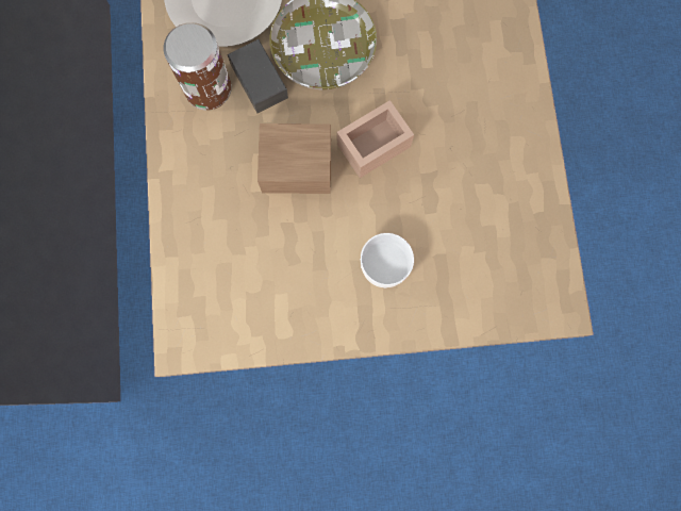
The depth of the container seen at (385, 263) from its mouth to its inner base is 0.035m.
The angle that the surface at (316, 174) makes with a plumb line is 90°.
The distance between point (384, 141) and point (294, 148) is 0.131m.
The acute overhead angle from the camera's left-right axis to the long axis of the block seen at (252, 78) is 62°.
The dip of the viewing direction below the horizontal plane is 78°.
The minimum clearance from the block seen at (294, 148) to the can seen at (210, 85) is 0.075m.
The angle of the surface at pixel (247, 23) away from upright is 70°.
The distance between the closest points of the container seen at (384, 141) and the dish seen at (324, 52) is 0.058m.
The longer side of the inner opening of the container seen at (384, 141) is 0.065m.
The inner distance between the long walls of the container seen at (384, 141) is 0.040m.
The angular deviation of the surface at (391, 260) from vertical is 90°.
